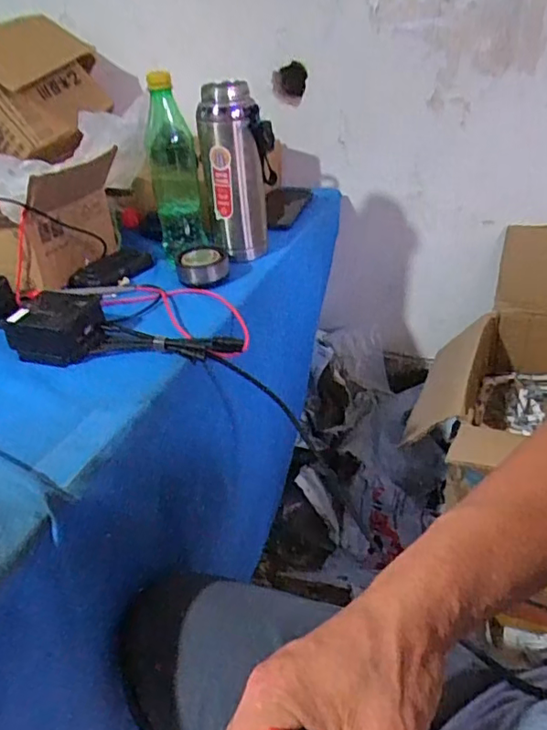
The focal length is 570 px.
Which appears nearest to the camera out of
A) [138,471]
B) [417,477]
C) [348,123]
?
[138,471]

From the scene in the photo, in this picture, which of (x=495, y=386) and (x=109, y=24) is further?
(x=109, y=24)

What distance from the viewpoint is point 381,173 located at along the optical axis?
101.5cm

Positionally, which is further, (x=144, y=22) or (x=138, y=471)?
(x=144, y=22)

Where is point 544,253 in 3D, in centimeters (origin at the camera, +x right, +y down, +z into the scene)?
(45.1, -18.5, 95.6)

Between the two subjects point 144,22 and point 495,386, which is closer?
point 495,386

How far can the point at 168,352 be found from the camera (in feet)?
1.97

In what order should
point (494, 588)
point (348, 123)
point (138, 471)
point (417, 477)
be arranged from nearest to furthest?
point (494, 588)
point (138, 471)
point (348, 123)
point (417, 477)

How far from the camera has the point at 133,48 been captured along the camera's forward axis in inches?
47.50

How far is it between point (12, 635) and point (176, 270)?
454mm

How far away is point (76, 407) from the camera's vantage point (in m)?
0.54

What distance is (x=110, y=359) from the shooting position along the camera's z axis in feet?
1.99

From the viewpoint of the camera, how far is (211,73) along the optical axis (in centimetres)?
112.2

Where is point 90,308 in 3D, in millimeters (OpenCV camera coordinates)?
(-197, -60, 616)

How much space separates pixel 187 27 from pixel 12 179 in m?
0.45

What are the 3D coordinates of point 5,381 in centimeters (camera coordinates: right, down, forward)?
(-27.4, 1.6, 58.6)

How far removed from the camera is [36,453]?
0.49 meters

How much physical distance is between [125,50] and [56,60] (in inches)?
11.50

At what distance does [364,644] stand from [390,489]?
0.86 meters

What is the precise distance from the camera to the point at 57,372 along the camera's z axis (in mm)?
593

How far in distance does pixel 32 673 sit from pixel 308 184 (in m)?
0.87

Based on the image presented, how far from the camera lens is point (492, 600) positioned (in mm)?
280

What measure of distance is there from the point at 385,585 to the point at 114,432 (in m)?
0.30
